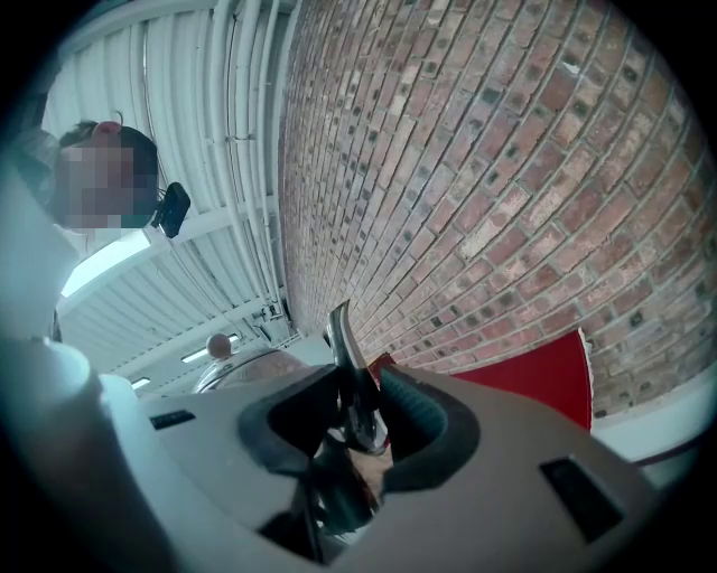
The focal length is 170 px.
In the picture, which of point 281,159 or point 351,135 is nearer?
point 351,135

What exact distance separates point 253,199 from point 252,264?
0.826 meters

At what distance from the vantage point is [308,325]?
233.5 centimetres

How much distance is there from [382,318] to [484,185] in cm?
69.6

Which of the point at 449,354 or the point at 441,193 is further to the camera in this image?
the point at 449,354

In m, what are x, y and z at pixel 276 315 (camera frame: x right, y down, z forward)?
(-1.521, 0.569, 2.957)

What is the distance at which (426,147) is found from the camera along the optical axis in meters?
0.363

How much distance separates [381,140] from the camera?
1.466ft

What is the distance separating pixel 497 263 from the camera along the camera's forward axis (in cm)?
35.4

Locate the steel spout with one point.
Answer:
[345, 348]

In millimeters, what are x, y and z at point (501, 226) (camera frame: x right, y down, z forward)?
(337, -136, 316)

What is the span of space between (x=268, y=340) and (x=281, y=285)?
1943mm

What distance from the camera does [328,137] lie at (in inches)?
23.79

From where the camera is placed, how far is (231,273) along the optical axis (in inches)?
81.18

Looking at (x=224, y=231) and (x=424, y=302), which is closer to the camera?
(x=424, y=302)

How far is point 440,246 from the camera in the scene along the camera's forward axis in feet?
1.526

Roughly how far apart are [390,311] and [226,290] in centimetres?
259.9

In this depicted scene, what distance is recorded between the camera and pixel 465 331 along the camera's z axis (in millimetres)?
499
